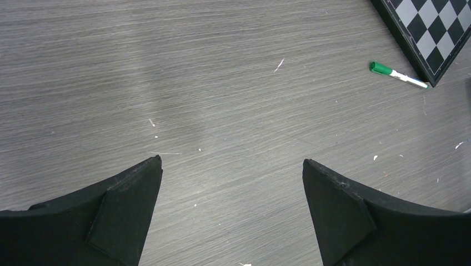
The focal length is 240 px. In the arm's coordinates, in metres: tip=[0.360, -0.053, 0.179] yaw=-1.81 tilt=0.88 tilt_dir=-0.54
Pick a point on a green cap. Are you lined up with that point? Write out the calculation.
Green cap: at (378, 68)
Where the gripper would land if lowered straight down: (189, 143)
Error right in the picture: about 0.302 m
Error up in the picture: about 0.114 m
Picture right, in the arm's axes = (cos(yaw), sin(yaw)) = (cos(-1.81), sin(-1.81)) = (-0.237, -0.972)
Picture up, in the arm's axes = (-sin(yaw), cos(yaw)) = (0.972, -0.237)
Move = error right * picture right + error up * picture up = 0.302 * (-0.237, -0.972) + 0.114 * (0.972, -0.237) = (0.039, -0.321) m
Target = tip + move = (0.360, -0.053) + (0.039, -0.321) = (0.399, -0.374) m
Length of the move = sqrt(0.039^2 + (-0.321)^2) = 0.323 m
Lined up (within 0.02 m)? 0.323 >= 0.02, so no
